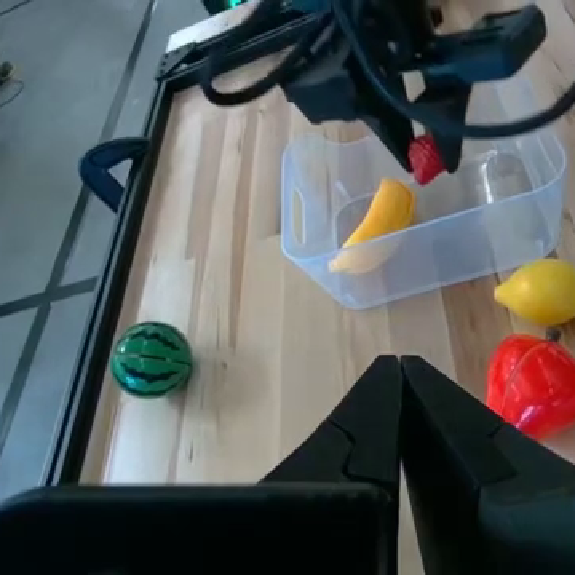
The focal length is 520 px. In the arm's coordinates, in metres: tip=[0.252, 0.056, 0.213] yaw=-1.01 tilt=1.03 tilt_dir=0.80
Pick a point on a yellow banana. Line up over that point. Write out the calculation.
Yellow banana: pixel (390, 213)
Where the gripper would land: (534, 558)
Error right in the picture ≈ -0.059 m
Error up in the picture ≈ 0.243 m
Picture right, in the arm's axes = (cos(yaw), sin(yaw)) = (cos(-1.01), sin(-1.01)) = (0.532, -0.847)
Picture up, in the arm's axes = (-sin(yaw), cos(yaw)) = (0.847, 0.532)
Move = error right · picture right + error up · picture up = -0.059 · (0.532, -0.847) + 0.243 · (0.847, 0.532) = (0.174, 0.179) m
New position = tip + move = (0.252, 0.056) + (0.174, 0.179) = (0.426, 0.235) m
Distance to move = √(0.174² + 0.179²) = 0.250 m
Lined up before the move (within 0.02 m)? 0.250 ≥ 0.02, so no
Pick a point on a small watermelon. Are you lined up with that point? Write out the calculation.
Small watermelon: pixel (152, 360)
Where the gripper would land: (534, 558)
Error right in the picture ≈ -0.255 m
Error up in the picture ≈ 0.146 m
Picture right, in the arm's axes = (cos(yaw), sin(yaw)) = (cos(-1.01), sin(-1.01)) = (0.532, -0.847)
Picture up, in the arm's axes = (-sin(yaw), cos(yaw)) = (0.847, 0.532)
Move = error right · picture right + error up · picture up = -0.255 · (0.532, -0.847) + 0.146 · (0.847, 0.532) = (-0.012, 0.294) m
New position = tip + move = (0.252, 0.056) + (-0.012, 0.294) = (0.240, 0.350) m
Distance to move = √((-0.012)² + 0.294²) = 0.294 m
Lined up (within 0.02 m)? 0.294 ≥ 0.02, so no
